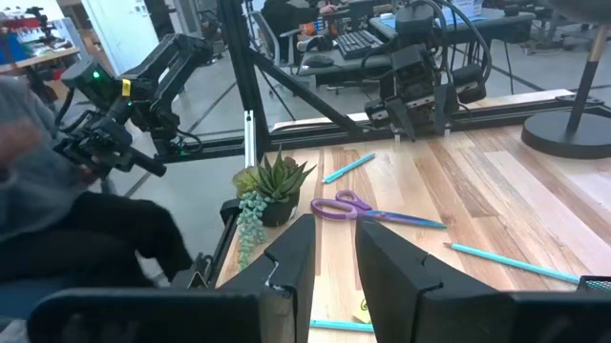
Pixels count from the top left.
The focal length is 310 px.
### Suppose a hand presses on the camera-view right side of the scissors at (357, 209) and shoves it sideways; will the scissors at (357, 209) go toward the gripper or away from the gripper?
Toward the gripper.

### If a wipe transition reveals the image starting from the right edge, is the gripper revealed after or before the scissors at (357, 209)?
After.

